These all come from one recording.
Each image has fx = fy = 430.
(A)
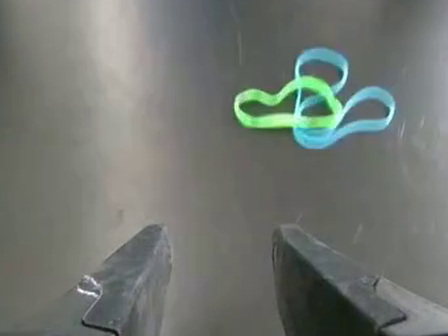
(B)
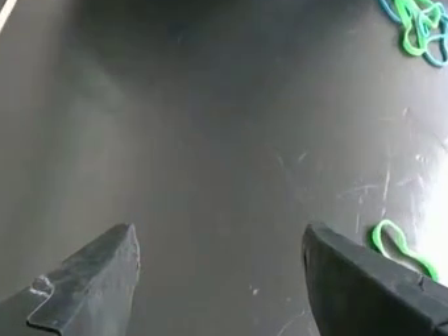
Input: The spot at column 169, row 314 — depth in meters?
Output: 0.266 m
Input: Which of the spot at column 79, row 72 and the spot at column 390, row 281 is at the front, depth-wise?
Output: the spot at column 390, row 281
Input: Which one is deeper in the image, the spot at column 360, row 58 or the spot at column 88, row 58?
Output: the spot at column 360, row 58
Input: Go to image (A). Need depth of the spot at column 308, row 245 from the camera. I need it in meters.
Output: 0.090 m
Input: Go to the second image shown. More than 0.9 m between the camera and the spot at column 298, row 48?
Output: no
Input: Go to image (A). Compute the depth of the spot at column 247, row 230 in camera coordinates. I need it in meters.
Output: 0.282 m
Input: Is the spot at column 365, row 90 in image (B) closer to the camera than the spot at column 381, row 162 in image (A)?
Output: no
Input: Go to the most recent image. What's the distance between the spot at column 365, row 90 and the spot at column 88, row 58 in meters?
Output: 0.260 m
